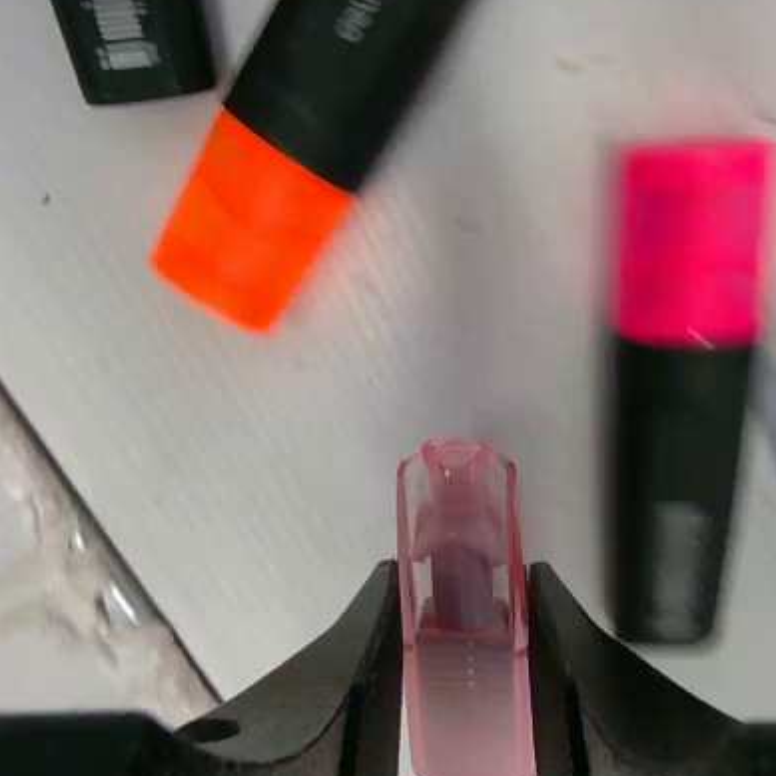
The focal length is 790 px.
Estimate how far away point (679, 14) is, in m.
0.13
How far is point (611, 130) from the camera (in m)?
0.14
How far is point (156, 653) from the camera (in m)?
0.19
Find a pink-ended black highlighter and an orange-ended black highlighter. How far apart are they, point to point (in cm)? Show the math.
Pink-ended black highlighter: at (693, 198), depth ≈ 12.7 cm
Orange-ended black highlighter: at (348, 44), depth ≈ 12.1 cm
Gap in the image plane ≈ 5.9 cm
Depth gap = 12.7 - 12.1 = 0.6 cm
Straight-line distance = √(gap in the image plane² + depth gap²) = √(5.9² + 0.6²) = 5.9 cm
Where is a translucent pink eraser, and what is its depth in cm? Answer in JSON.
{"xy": [463, 577], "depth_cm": 13.4}
